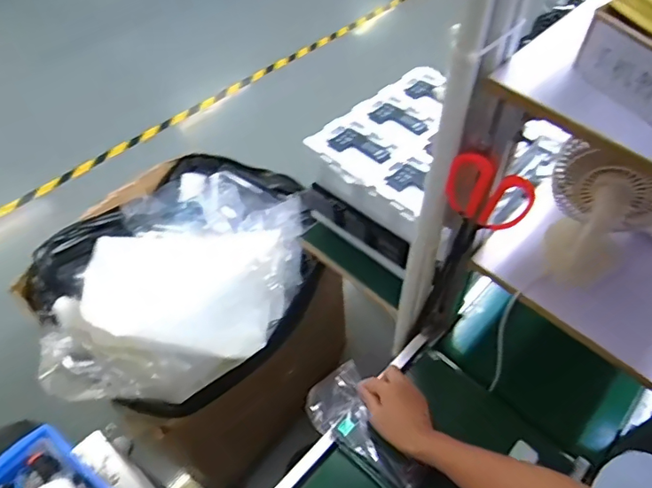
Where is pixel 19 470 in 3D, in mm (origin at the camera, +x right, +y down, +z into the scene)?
(-400, 300, 728)

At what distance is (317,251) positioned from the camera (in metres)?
0.983

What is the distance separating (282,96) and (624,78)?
214.1 cm

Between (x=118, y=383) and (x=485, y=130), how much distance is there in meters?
0.797

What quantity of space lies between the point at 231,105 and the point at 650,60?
2.136m

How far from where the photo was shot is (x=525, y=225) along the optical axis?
746 millimetres

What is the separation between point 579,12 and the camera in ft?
1.512

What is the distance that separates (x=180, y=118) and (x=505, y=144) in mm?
2008

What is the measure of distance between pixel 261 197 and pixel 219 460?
0.713 metres

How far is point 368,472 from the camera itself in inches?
25.52

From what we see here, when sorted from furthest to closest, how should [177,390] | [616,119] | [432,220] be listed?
1. [177,390]
2. [432,220]
3. [616,119]

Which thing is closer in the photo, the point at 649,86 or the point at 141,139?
the point at 649,86

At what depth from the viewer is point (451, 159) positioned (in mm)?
546

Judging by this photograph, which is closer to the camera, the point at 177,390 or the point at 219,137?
the point at 177,390

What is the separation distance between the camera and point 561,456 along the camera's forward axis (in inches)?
25.80

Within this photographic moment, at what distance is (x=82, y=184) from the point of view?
2059 millimetres

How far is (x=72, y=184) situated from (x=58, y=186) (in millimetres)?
46

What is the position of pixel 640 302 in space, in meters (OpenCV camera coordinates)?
(0.490, 0.092, 0.736)

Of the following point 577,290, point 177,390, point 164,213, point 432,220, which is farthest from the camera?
point 164,213

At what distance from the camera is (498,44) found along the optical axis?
1.476 feet

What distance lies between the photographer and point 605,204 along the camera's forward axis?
1.871ft

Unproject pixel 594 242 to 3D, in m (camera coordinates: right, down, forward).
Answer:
(0.353, -0.002, 0.626)
